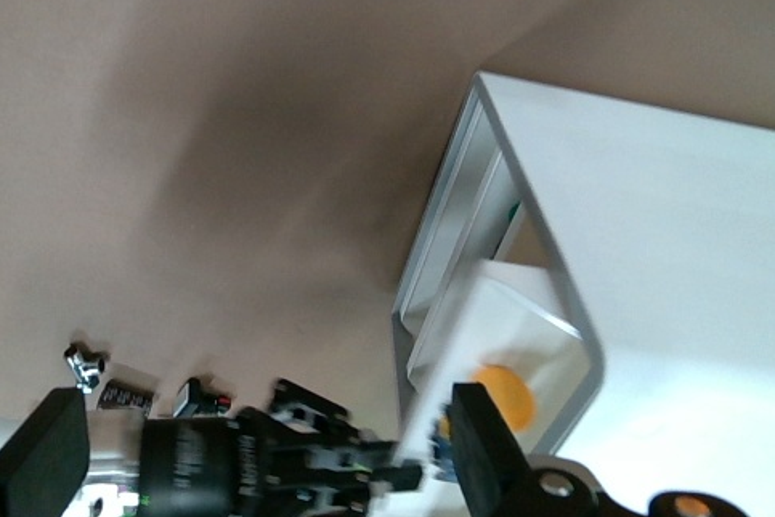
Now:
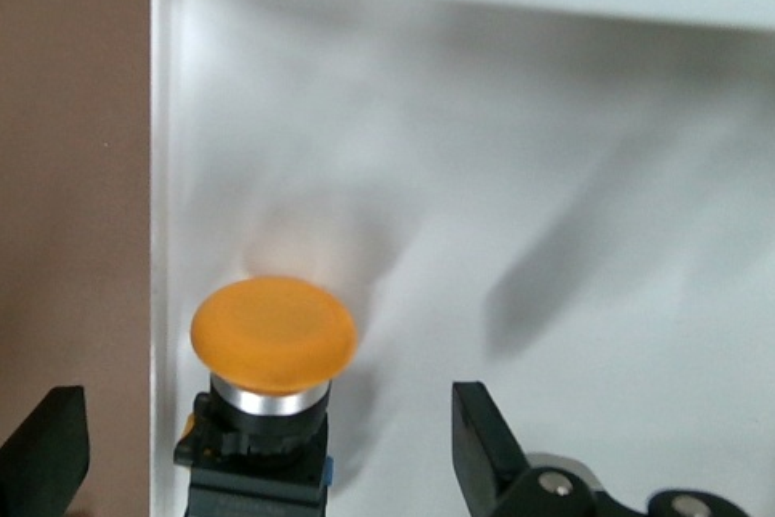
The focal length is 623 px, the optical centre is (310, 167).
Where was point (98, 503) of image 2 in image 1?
[116, 344]
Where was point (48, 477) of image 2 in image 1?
on the gripper
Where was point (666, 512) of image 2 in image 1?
on the gripper
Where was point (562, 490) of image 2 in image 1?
on the gripper
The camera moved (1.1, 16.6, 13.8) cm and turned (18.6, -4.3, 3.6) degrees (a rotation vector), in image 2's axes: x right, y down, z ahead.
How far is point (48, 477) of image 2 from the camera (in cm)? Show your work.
In image 1: it moves with the camera, so can't triangulate
Depth ≈ 12.7 cm
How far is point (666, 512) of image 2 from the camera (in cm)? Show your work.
In image 1: it moves with the camera, so can't triangulate
Depth ≈ 9.4 cm
